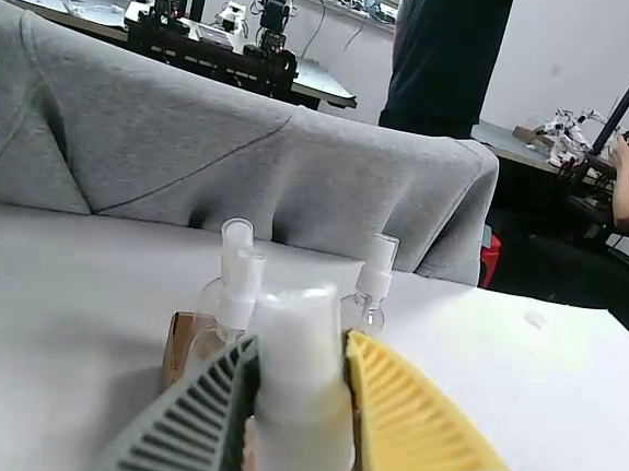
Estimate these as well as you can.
[request] Find the depth of the point at (587, 47). (in centimeters)
[reply] ~236.1 cm
[request] please estimate depth for the point at (569, 85)
(in centimeters)
[reply] ~243.8 cm
[request] I need to know which of the point at (31, 372) and the point at (160, 258) is farther from the camera.
[reply] the point at (160, 258)
[request] Estimate depth: the point at (190, 109). (in centimeters)
[reply] ~40.6 cm
[request] distance from the point at (409, 314) to the point at (31, 372) in centimeters?
[reply] ~35.8 cm
